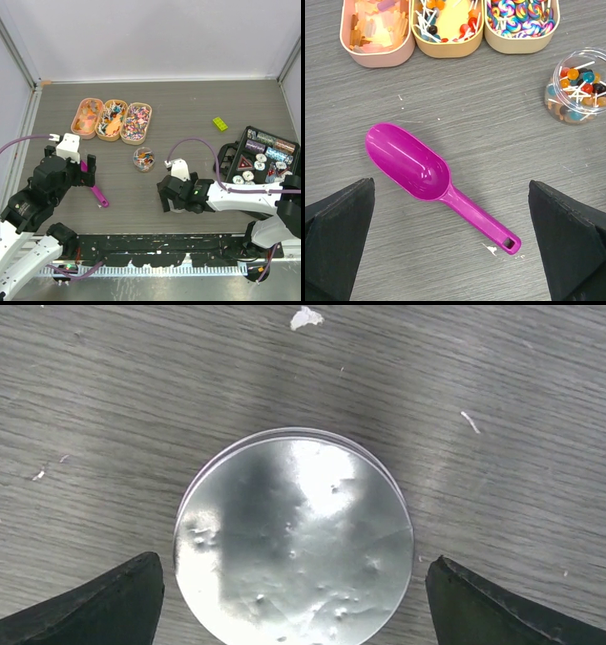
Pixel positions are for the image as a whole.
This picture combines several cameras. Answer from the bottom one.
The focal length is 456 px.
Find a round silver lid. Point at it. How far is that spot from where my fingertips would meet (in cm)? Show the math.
Where the fingertips would meet: at (294, 568), depth: about 14.9 cm
Round silver lid: at (294, 546), depth: about 13.7 cm
Ahead = object depth - fingertip depth = 13.7 - 14.9 = -1.2 cm
Right of the fingertips: about 0.0 cm
Down from the fingertips: about -0.8 cm
Distance = sqrt(ahead^2 + right^2 + down^2) = sqrt((-1.2)^2 + 0.0^2 + (-0.8)^2) = 1.4 cm
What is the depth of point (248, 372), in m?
0.149
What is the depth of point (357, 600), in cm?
14.3
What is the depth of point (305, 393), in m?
0.151
